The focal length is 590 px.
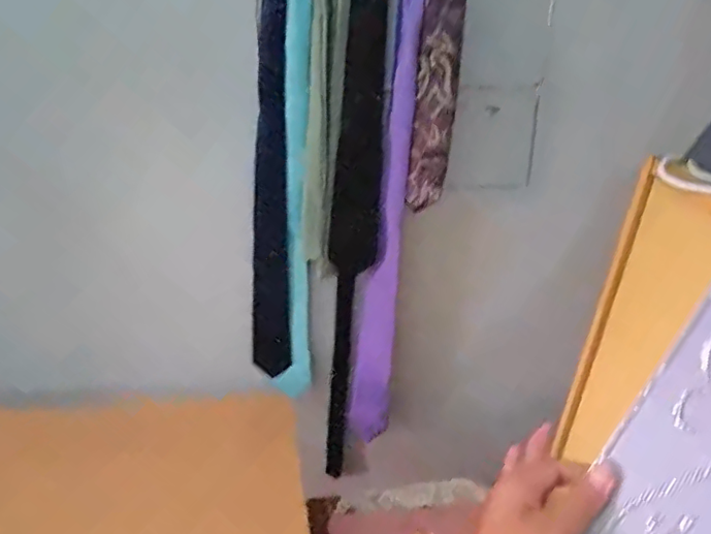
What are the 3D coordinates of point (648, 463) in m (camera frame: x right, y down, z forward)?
(0.177, 0.118, 0.351)

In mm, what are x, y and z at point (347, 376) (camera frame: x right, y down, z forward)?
(-16, 220, 1198)

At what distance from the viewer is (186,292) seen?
97.9cm

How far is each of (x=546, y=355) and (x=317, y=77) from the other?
0.826 meters

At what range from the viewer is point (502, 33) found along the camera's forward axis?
879mm

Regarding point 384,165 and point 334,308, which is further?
point 334,308

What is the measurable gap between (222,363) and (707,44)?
104.0 centimetres

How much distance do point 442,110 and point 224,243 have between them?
407 mm

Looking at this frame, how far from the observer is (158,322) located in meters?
0.979

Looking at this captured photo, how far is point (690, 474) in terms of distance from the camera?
1.114 ft

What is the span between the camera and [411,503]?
993mm

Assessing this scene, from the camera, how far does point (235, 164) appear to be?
0.903m

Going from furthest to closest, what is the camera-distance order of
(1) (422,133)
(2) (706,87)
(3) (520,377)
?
(3) (520,377), (2) (706,87), (1) (422,133)

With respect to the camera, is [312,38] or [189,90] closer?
[189,90]

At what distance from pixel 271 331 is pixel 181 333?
178 millimetres

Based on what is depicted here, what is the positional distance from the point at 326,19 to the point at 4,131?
2.248 feet

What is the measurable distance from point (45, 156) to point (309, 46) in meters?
0.637

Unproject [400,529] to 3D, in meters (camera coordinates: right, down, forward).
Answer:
(0.073, 0.422, 0.954)

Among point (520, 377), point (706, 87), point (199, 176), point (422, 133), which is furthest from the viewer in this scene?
point (520, 377)

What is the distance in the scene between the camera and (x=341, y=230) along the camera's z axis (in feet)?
3.367

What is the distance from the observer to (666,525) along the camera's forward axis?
1.109ft

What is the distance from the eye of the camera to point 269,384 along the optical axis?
3.885 feet

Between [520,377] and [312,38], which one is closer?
[312,38]
